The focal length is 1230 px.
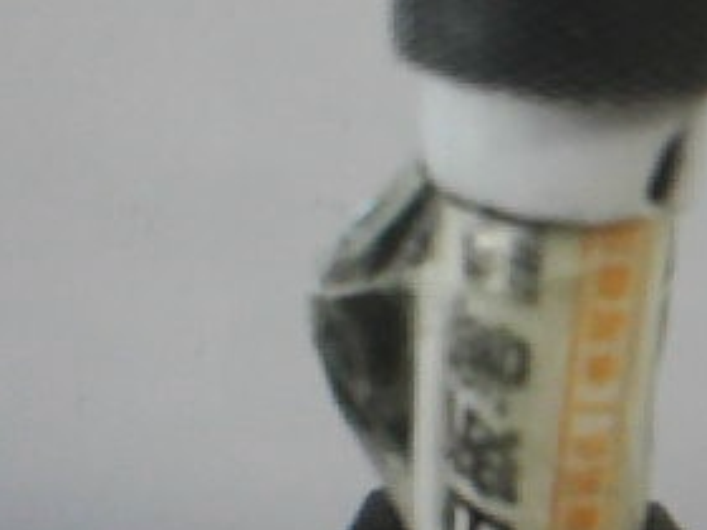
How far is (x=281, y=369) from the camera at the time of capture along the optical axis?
33.0 centimetres

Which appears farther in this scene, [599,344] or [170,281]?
[170,281]

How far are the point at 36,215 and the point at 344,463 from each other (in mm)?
102

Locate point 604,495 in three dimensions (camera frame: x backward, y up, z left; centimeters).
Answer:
(-8.8, -1.7, -1.8)

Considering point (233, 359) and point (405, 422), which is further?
point (233, 359)

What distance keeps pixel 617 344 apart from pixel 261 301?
24.5 centimetres

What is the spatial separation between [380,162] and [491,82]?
0.786ft

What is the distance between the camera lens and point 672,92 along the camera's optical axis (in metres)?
0.072

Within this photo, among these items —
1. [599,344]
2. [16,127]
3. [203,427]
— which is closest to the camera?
[599,344]

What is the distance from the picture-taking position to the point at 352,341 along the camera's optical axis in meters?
0.101

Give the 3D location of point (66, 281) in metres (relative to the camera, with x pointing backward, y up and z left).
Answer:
(-0.319, -0.004, 0.070)

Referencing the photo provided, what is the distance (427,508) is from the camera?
9.4 centimetres

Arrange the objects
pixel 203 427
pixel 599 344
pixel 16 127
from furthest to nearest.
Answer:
pixel 203 427
pixel 16 127
pixel 599 344

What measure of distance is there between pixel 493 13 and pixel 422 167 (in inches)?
0.63

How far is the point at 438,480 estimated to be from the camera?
0.297 ft

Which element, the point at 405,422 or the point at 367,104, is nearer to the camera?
the point at 405,422

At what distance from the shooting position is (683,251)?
32.2 cm

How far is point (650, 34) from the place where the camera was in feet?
0.227

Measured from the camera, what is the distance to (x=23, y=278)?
0.319m

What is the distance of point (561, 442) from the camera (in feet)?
0.275

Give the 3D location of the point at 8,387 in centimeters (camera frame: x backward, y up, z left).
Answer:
(-33.0, -3.1, 8.6)

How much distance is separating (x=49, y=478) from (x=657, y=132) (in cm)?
29.2

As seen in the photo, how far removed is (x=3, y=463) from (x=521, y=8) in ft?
0.965
